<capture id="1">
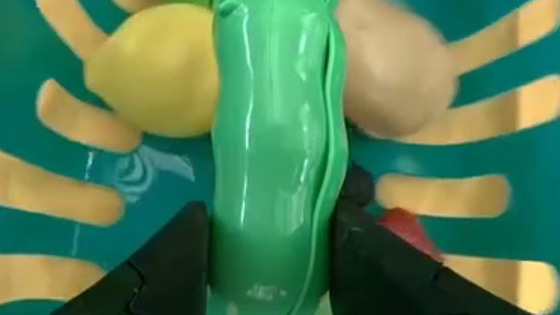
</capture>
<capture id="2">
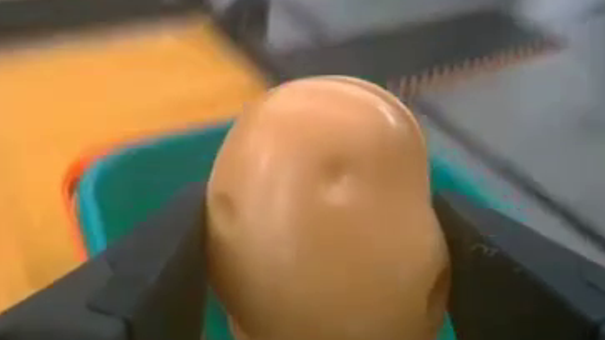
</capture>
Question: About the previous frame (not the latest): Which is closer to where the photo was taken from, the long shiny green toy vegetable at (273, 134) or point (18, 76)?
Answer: the long shiny green toy vegetable at (273, 134)

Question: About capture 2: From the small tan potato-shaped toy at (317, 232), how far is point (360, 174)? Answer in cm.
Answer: 1.2cm

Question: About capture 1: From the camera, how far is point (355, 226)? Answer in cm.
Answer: 9.2cm

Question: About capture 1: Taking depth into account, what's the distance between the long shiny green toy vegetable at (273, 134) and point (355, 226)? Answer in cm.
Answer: 2.2cm

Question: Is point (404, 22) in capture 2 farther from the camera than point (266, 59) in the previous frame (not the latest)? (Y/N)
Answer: Y

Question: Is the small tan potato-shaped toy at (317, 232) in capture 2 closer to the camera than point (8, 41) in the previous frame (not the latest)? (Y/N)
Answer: Y

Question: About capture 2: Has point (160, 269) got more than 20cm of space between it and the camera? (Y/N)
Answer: N

